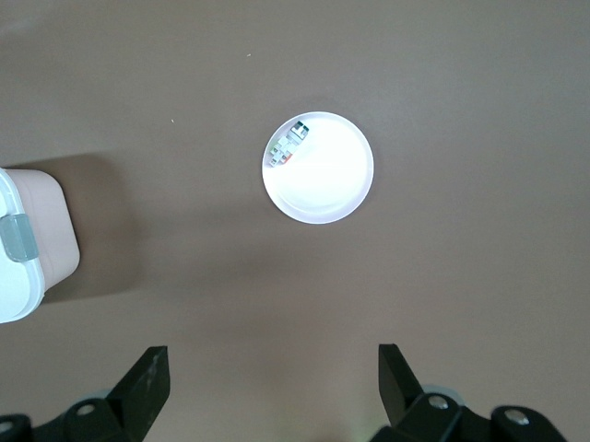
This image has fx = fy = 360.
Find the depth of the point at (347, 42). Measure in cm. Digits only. 56.7
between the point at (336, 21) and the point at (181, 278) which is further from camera point at (181, 278)
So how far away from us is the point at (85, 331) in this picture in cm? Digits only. 67.8
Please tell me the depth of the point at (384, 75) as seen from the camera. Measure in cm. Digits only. 57.4
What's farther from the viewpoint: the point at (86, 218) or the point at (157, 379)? point at (86, 218)
